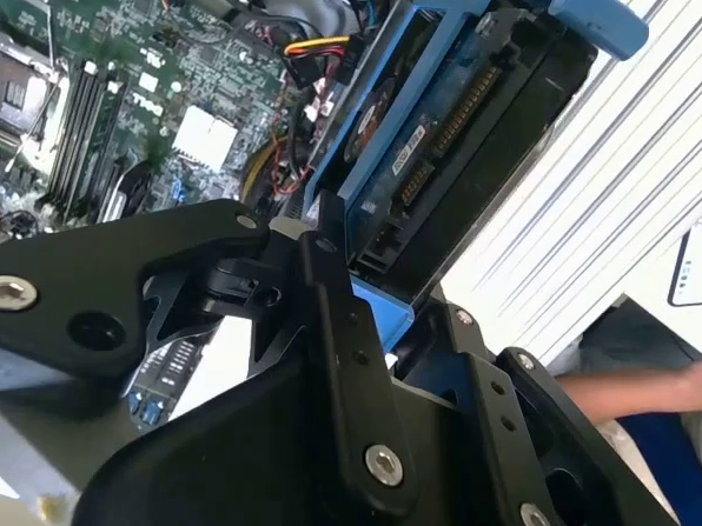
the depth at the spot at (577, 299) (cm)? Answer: 49.7 cm
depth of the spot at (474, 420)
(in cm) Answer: 8.5 cm
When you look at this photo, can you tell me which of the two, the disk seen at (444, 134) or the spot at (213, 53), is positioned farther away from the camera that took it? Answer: The spot at (213, 53)
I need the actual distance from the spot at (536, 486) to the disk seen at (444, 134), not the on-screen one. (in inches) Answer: 3.1 in
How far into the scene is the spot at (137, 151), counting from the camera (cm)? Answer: 41.3 cm
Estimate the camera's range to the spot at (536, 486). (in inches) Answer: 3.0 in
